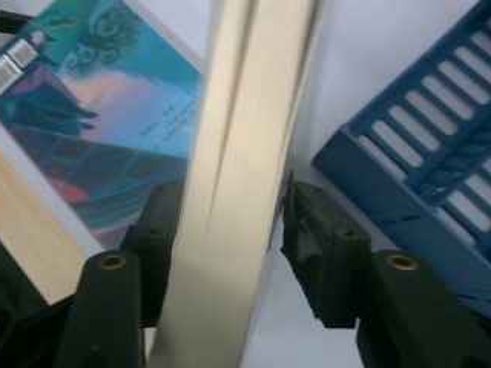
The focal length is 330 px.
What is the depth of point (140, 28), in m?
0.321
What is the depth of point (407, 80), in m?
0.332
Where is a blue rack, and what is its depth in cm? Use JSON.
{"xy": [425, 158], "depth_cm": 31.7}
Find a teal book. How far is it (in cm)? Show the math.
Location: (86, 86)
Opposite edges: (37, 166), (171, 46)
Apparent size = √((171 - 37)² + (166 - 46)²) = 180 px
Real size ≈ 16.8 cm
Depth = focal length · real size / apparent size = 330 · 16.8 / 180 = 30.8 cm
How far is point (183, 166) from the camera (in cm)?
29.2
